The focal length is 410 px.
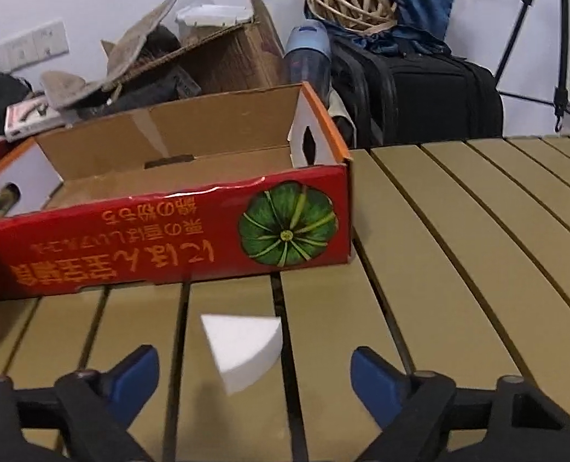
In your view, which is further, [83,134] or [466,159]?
[83,134]

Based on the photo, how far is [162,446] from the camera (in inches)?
6.34

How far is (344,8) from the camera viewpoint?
0.726 m

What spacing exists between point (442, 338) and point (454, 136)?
1.702ft

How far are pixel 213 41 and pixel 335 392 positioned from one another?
1.693 feet

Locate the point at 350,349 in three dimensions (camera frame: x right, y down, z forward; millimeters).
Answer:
(35, 61, 204)

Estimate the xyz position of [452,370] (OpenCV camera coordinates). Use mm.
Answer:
(85, 68, 183)

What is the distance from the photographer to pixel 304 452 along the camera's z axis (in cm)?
16.6

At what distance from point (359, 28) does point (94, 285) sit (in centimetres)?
72.1

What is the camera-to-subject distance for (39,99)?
600 mm

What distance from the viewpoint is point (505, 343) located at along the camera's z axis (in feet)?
0.630

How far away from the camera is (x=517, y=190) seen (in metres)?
0.329

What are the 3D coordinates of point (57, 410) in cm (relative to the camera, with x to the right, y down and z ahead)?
(-5.1, 4.0, 7.5)

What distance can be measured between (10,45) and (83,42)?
0.213m

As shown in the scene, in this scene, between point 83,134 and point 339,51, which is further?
point 339,51

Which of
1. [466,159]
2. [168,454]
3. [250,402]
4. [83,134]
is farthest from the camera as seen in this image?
[83,134]

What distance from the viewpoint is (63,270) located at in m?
0.250

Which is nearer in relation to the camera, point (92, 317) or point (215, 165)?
point (92, 317)

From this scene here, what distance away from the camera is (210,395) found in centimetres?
18.8

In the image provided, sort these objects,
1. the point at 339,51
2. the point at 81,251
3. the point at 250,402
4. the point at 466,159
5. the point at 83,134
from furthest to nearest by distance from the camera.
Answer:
the point at 339,51, the point at 83,134, the point at 466,159, the point at 81,251, the point at 250,402

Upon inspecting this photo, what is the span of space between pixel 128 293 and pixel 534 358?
25.6cm

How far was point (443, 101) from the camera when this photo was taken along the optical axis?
1.977 feet

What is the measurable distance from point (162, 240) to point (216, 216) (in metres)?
0.039
